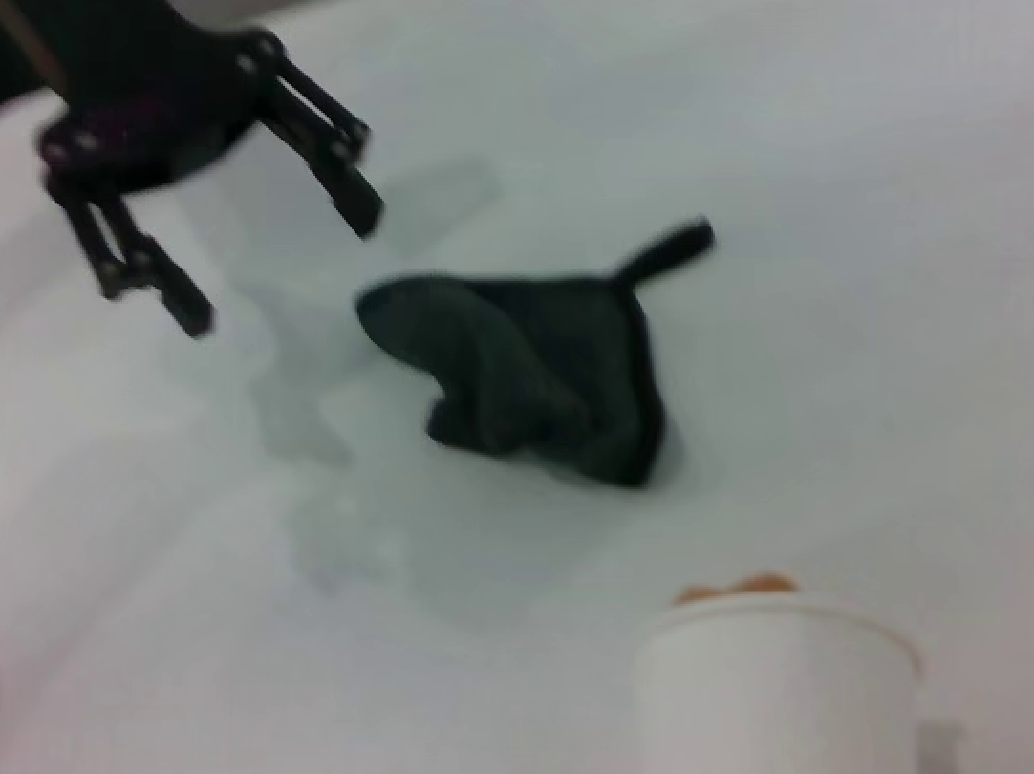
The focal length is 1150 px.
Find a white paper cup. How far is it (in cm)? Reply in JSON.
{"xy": [780, 717], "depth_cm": 25.7}
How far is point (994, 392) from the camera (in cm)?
38.3
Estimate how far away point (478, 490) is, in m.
0.41
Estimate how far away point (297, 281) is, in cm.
51.6
